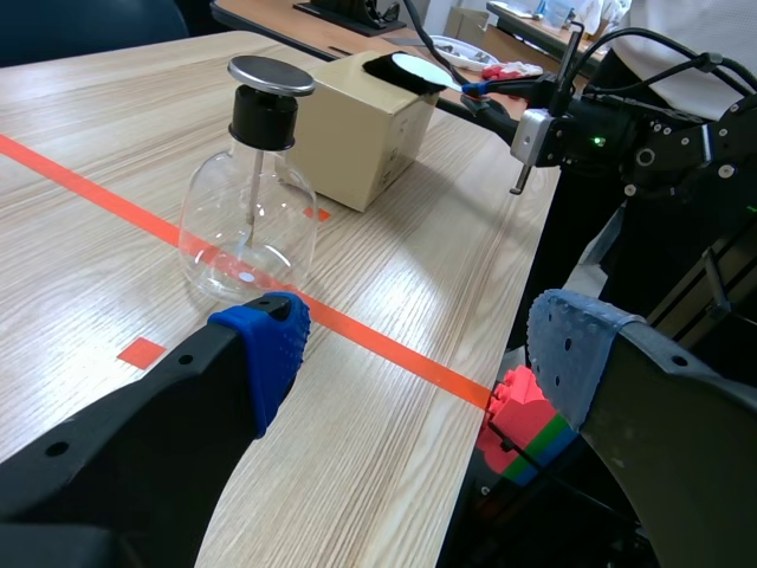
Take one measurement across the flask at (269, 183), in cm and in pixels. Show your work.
Real size ~ 7.7 cm
Opposite edges: (197, 169), (315, 193)
Size in pixels = sqrt((315 - 197)**2 + (193 - 169)**2) = 120 px
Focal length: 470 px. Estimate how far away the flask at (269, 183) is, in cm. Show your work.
Depth = focal length * real size / size in pixels = 470 * 7.7 / 120 = 30.2 cm
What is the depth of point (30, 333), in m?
0.28
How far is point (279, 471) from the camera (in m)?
0.25
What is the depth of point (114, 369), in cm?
27.2
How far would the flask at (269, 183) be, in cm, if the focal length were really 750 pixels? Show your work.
Depth = focal length * real size / size in pixels = 750 * 7.7 / 120 = 48.1 cm
